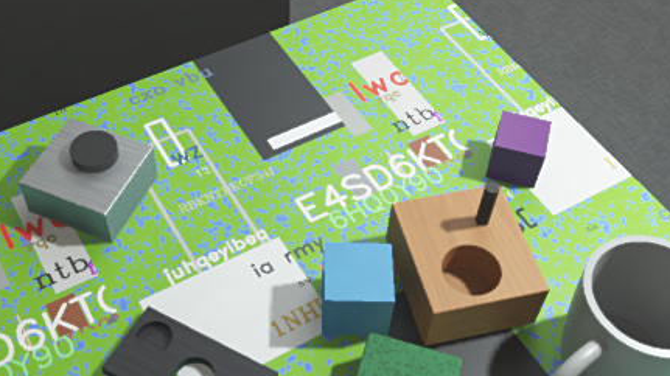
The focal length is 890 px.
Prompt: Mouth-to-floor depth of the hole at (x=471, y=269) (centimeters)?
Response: 2.6 centimeters.

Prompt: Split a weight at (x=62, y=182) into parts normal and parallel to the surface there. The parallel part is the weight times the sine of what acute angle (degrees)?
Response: 0°.

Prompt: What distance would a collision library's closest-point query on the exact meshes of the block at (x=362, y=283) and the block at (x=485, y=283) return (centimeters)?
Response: 1.0 centimeters.

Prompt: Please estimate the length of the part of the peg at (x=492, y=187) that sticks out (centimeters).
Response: 3.5 centimeters.

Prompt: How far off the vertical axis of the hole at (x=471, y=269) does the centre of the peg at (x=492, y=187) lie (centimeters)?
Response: 4.0 centimeters.

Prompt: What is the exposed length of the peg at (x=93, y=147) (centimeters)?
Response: 0.8 centimeters.

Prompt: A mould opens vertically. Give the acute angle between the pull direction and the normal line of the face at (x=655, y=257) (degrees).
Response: 89°.

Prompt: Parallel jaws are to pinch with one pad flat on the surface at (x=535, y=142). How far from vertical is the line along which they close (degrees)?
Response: 0°.

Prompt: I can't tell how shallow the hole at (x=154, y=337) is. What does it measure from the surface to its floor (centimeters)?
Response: 0.6 centimeters.

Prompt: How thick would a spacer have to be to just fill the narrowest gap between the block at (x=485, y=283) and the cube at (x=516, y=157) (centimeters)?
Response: 3.8 centimeters.

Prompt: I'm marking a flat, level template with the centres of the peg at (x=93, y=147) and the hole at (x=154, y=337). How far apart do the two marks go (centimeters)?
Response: 13.7 centimeters.

